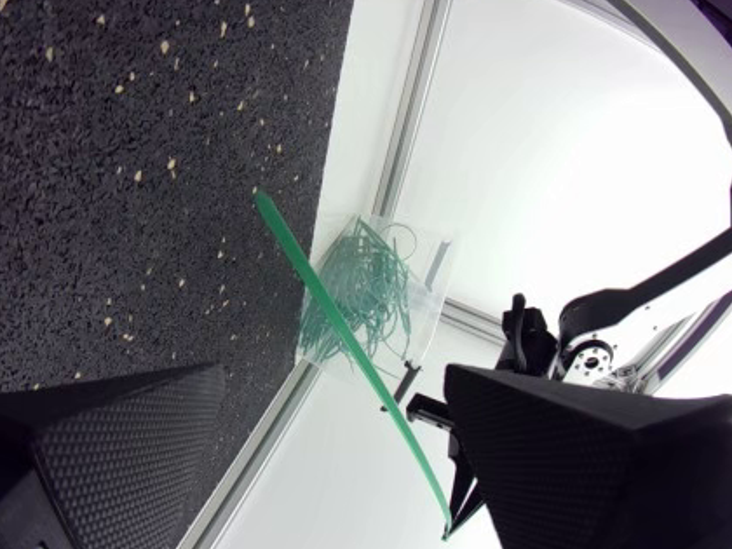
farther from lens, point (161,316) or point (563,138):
Point (563,138).
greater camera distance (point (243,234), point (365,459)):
Point (365,459).
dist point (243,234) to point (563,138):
61 cm.
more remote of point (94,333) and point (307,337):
Point (307,337).
